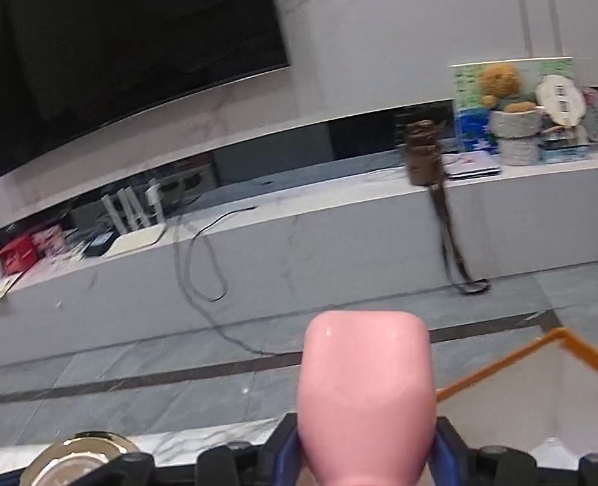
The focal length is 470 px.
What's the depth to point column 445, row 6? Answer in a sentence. Point column 445, row 6 sits 1.242 m from the camera.
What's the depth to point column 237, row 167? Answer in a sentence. Point column 237, row 167 sits 1.581 m from the camera.
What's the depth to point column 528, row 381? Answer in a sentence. Point column 528, row 381 sits 0.286 m from the camera.
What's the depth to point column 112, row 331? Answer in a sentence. Point column 112, row 331 sits 1.548 m from the camera.
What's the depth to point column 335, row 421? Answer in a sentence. Point column 335, row 421 sits 0.115 m from the camera.
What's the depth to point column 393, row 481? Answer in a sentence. Point column 393, row 481 sits 0.106 m from the camera.
